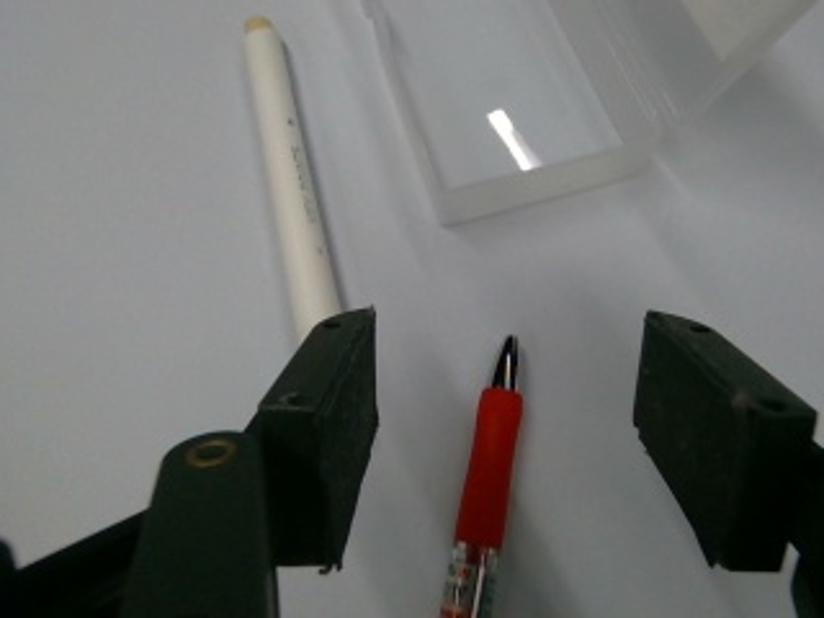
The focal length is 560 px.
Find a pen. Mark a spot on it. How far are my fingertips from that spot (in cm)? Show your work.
Where the fingertips would meet: pixel (496, 341), depth ≈ 11.2 cm
Pen: pixel (485, 495), depth ≈ 13.6 cm
Forward = object depth - fingertip depth = 13.6 - 11.2 = 2.4 cm
Right of the fingertips ≈ -0.1 cm
Down from the fingertips ≈ 3.9 cm
Total distance = sqrt(forward^2 + right^2 + down^2) = sqrt(2.4^2 + (-0.1)^2 + 3.9^2) = 4.6 cm
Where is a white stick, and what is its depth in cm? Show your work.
Pixel: (315, 299)
Opposite edges: (268, 180), (308, 171)
Size in the image = sqrt((308 - 268)^2 + (180 - 171)^2) = 41 px
Physical size ≈ 1.2 cm
Distance = focal length * physical size / size in the image = 560 * 1.2 / 41 = 16.4 cm
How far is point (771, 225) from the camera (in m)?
0.175
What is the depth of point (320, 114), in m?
0.189
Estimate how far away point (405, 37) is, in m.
0.203
